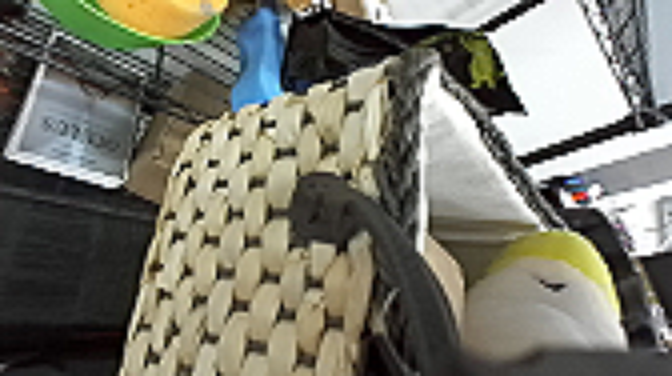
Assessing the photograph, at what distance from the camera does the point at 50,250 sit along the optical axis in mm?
740

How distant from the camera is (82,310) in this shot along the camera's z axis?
748 mm

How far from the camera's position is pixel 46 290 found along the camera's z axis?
714 millimetres

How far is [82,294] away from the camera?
0.758 meters

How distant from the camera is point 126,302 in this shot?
2.680ft

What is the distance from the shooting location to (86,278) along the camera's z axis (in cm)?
77.2

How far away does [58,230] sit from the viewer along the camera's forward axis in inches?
30.00

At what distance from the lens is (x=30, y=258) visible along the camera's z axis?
71.3 centimetres
